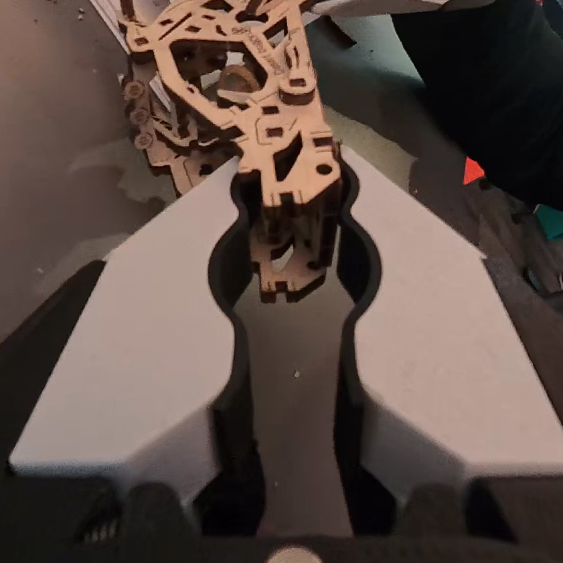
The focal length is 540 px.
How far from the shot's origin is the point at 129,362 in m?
0.078

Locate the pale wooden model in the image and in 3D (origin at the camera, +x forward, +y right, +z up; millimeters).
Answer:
[246, 80], at (135, -9, 53)

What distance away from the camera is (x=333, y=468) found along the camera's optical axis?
0.775ft

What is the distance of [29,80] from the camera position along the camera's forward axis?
17.0cm

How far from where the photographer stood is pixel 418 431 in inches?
2.70
